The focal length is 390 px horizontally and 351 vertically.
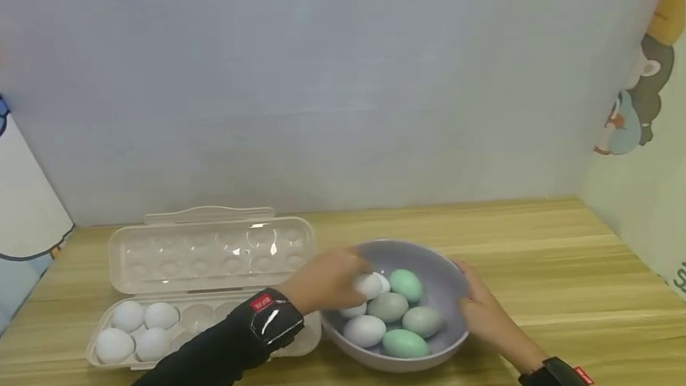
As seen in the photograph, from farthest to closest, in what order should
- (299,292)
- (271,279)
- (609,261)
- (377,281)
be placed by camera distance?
1. (609,261)
2. (271,279)
3. (377,281)
4. (299,292)

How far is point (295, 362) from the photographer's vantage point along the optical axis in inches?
20.26

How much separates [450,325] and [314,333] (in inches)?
7.30

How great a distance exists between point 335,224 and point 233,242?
7.35 inches

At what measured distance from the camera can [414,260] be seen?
0.590 m

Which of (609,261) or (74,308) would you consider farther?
(609,261)

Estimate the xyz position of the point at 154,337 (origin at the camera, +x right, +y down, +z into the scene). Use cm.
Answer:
(-25.0, 21.2, 50.1)

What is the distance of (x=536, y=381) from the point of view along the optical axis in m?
0.412

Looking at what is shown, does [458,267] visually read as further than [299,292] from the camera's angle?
Yes

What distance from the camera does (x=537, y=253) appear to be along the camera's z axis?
2.141 feet

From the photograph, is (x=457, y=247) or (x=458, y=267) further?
(x=457, y=247)

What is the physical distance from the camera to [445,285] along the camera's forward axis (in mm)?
560

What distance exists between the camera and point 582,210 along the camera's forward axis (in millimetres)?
771

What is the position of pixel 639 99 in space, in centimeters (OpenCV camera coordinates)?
(47.3, -16.6, 65.5)

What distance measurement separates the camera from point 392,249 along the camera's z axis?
60.4 cm

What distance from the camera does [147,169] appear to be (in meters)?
0.651

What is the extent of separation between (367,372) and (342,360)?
0.115 feet

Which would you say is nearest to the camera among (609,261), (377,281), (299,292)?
(299,292)

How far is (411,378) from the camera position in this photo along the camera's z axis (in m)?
0.505

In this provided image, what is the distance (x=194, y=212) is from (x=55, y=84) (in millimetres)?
312

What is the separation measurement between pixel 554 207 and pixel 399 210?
0.298 metres

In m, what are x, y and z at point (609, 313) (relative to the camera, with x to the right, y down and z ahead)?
(0.371, 0.187, 0.572)

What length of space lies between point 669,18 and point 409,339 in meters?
0.624
